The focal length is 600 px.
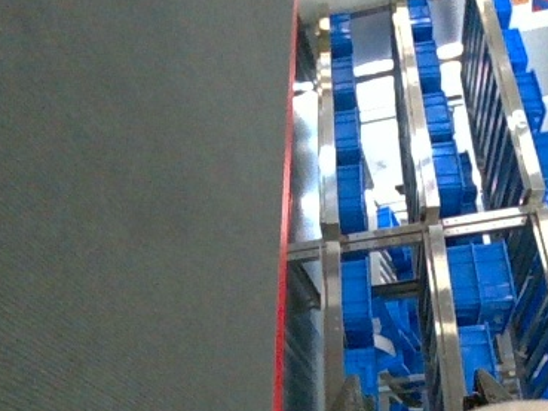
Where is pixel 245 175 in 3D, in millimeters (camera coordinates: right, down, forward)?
(-25, -28, 584)

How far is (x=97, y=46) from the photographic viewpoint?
35.8cm

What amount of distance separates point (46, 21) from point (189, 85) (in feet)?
0.58

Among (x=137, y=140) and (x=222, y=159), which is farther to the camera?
(x=222, y=159)

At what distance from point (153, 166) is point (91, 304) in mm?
121

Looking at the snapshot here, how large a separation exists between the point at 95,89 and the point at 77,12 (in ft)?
0.13

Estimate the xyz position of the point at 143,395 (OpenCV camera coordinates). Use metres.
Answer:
(-0.071, 0.105, 0.331)

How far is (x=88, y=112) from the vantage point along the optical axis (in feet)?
1.10

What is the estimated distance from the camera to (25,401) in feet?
0.81

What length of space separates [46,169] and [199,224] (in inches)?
6.91

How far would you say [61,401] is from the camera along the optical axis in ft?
0.88

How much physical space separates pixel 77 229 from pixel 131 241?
5.0 centimetres

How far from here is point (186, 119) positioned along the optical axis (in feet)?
1.54

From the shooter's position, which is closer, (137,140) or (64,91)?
(64,91)

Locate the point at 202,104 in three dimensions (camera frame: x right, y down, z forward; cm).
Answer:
(-5.6, -8.2, 50.7)

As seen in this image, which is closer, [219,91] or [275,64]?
[219,91]

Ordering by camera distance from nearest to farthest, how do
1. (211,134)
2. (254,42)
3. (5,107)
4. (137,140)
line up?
(5,107), (137,140), (211,134), (254,42)

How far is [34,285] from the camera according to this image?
26.7 centimetres

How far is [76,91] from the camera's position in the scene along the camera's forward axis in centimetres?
32.8

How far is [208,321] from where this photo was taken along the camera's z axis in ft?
1.44

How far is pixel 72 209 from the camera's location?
303 mm

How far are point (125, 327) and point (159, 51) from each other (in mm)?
208

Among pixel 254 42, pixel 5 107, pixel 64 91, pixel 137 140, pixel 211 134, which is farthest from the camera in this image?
pixel 254 42
